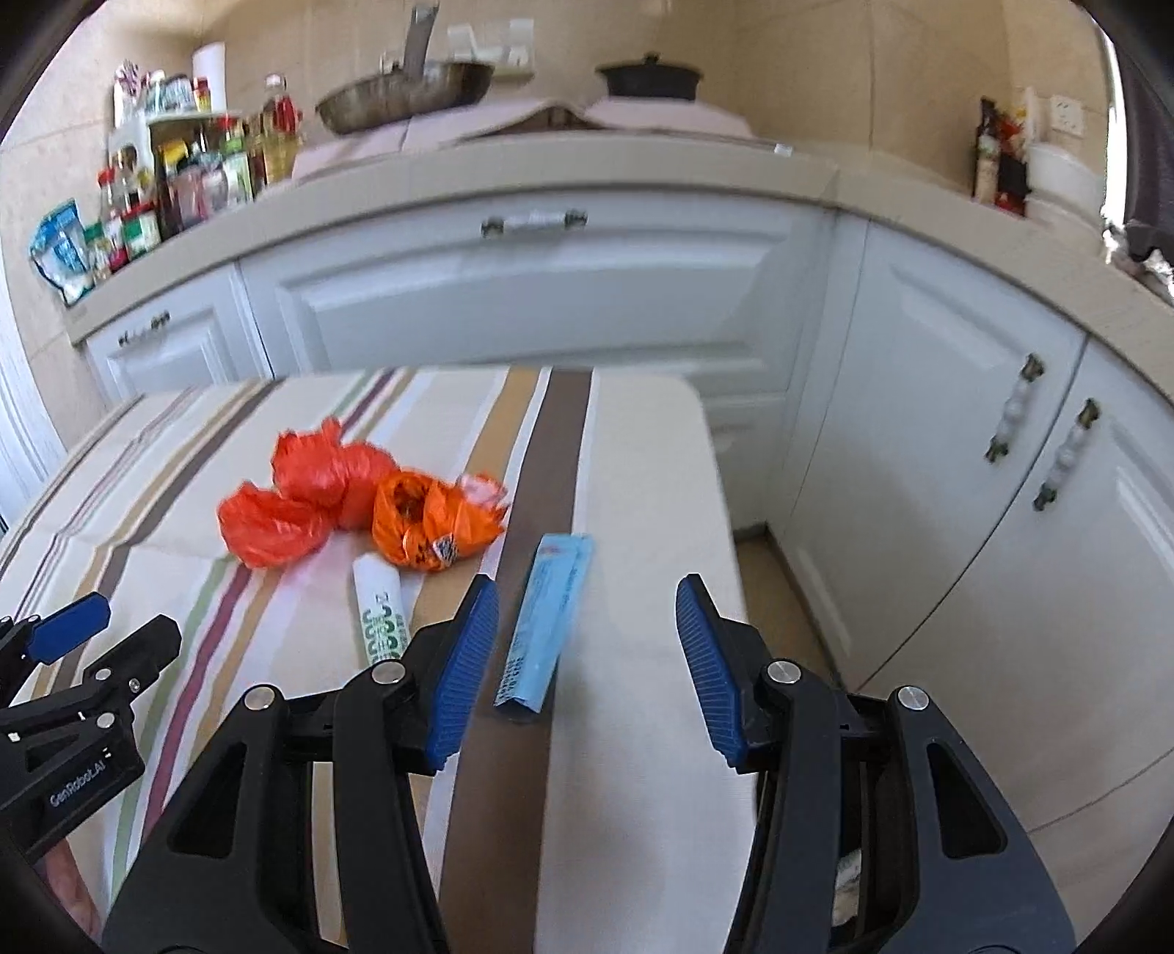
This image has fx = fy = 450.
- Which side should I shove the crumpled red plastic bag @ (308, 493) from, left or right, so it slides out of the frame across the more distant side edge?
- Left
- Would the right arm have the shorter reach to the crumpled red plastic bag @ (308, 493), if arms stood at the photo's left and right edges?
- No
